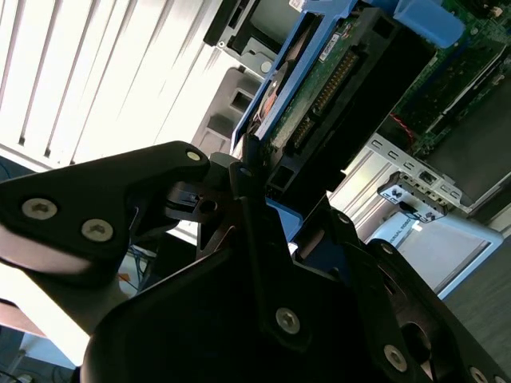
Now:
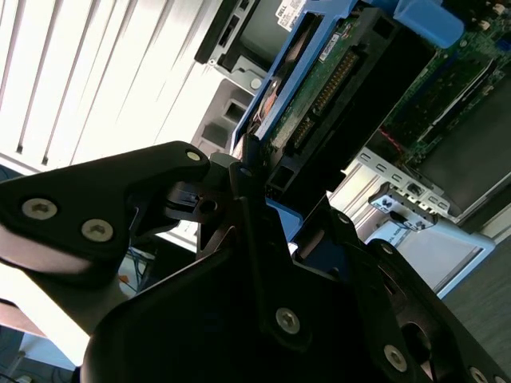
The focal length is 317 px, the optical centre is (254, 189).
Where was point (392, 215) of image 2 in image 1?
[402, 206]
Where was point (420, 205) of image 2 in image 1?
[430, 196]
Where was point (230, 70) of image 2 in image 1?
[240, 53]
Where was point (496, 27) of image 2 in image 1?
[508, 14]
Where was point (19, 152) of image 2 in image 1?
[21, 143]
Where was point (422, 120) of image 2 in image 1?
[432, 109]
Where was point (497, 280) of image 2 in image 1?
[499, 278]
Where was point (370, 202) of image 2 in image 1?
[379, 192]
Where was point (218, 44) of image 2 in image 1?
[228, 25]
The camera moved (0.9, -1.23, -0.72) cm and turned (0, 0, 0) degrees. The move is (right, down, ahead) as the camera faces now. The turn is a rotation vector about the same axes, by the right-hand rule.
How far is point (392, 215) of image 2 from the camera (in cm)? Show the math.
Match in image 1: (402, 206)
Lens distortion: small
With the camera's turn undone = (402, 206) rotated by (0, 0, 0) degrees = (402, 206)
Disparity in x = 402 - 392 = 10 px
Pixels from centre = 402 - 254 = 148 px
Depth = (focal length * move right - pixels from centre * move ahead) / disparity = (317 * 0.9 - 148 * (-0.72)) / 10 = (285.3 - (-106.56)) / 10 = 391.86 / 10 = 39.2 cm
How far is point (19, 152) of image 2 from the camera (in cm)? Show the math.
Match in image 1: (21, 143)
Lens distortion: small
With the camera's turn undone = (21, 143) rotated by (0, 0, 0) degrees = (21, 143)
Disparity in y = 143 - 152 = -9 px, too small to triangulate
Depth by eye ≈ 50.6 cm
